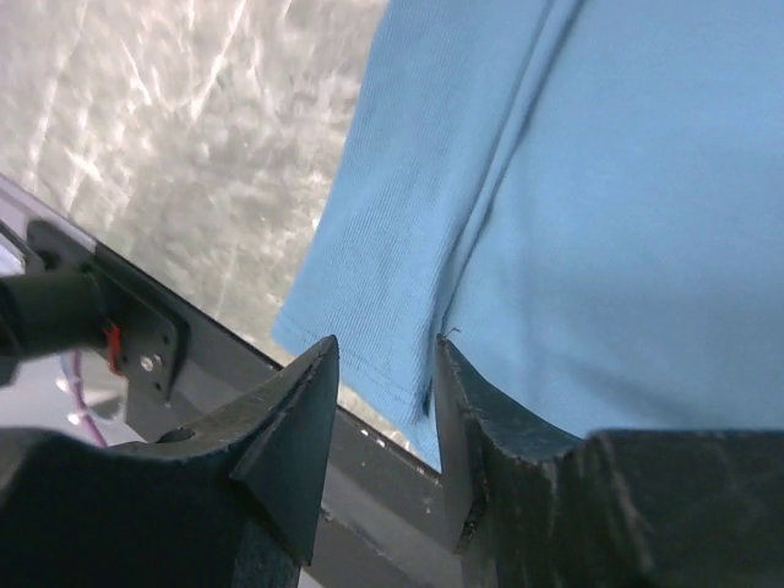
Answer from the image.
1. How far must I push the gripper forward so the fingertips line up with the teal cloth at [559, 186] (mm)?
81 millimetres
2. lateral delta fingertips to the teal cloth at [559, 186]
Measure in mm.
70 millimetres to the right
